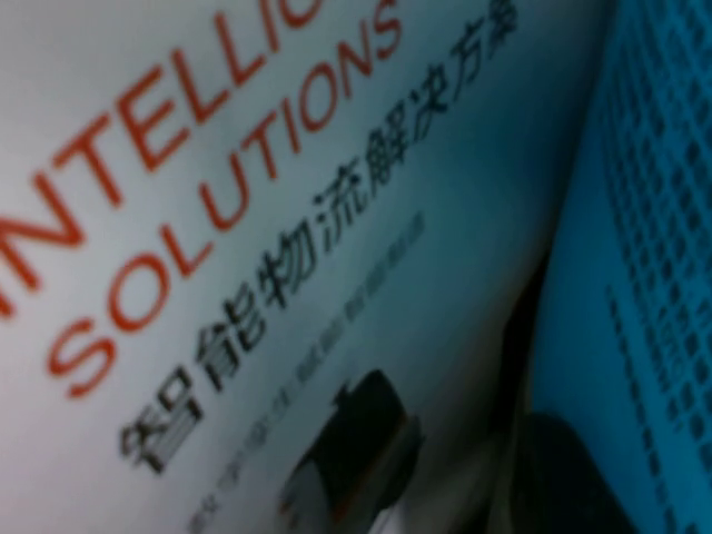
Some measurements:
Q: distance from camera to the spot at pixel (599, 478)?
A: about 0.088 metres
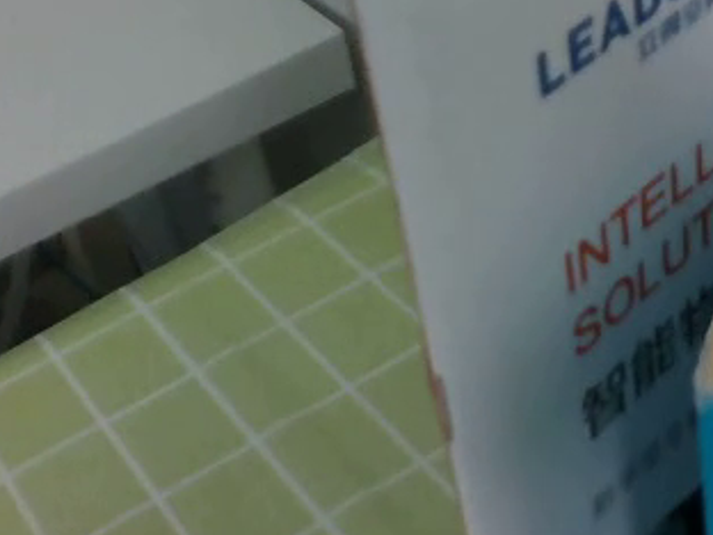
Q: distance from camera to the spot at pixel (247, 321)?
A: about 0.514 metres
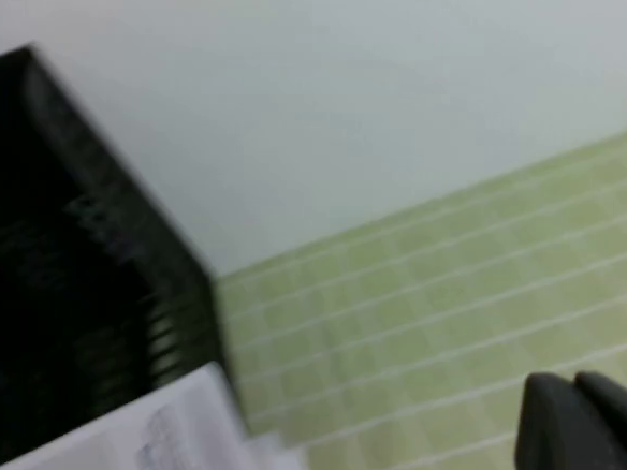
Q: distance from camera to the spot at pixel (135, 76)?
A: about 0.502 metres
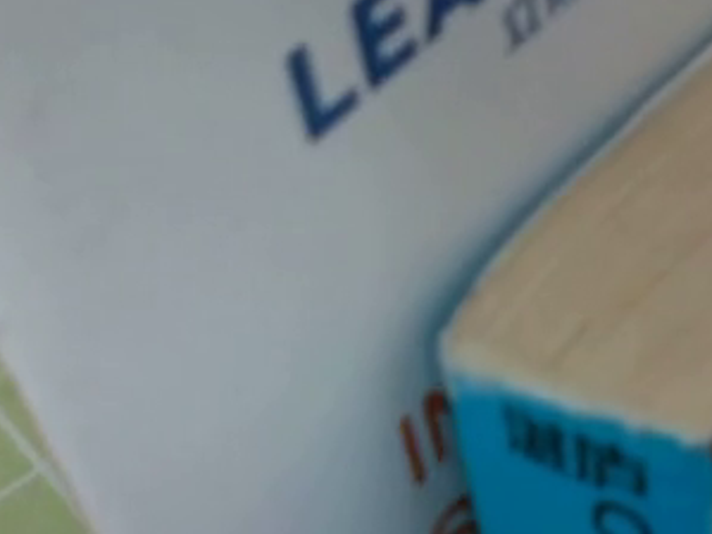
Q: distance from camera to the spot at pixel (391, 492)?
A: about 0.099 metres
